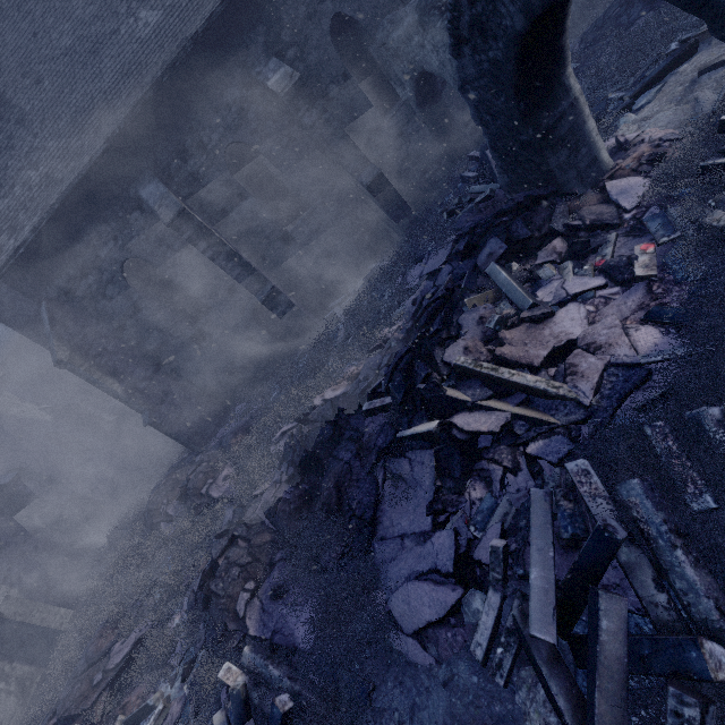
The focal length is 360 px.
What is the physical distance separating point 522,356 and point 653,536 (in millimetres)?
2457

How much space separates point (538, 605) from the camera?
2.88 m

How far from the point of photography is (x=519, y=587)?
3434mm

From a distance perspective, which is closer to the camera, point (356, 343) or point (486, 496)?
point (486, 496)

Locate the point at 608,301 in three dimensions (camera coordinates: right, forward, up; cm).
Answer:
(319, 470, 79)

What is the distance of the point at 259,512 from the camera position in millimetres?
6605

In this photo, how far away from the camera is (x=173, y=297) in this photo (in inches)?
440

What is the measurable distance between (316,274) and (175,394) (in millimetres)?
5916

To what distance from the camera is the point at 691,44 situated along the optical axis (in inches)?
261

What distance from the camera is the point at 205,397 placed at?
12180 millimetres

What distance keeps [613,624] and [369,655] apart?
2719mm

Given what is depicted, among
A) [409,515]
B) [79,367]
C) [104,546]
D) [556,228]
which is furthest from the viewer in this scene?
[104,546]

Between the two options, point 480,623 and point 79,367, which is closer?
point 480,623

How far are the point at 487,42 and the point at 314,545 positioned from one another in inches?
294

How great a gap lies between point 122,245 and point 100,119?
299cm

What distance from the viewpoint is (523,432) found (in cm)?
420

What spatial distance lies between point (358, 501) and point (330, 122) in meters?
9.25

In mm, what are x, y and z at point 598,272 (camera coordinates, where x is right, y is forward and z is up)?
(3291, 5051, 1255)

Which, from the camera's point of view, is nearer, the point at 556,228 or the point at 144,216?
the point at 556,228

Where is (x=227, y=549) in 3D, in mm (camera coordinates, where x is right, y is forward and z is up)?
(-2360, 6320, -3269)

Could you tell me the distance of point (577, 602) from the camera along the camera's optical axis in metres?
2.87

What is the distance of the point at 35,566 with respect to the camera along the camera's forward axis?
12.5 metres

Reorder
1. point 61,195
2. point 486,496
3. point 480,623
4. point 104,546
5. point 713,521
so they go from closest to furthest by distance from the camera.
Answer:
point 713,521, point 480,623, point 486,496, point 61,195, point 104,546
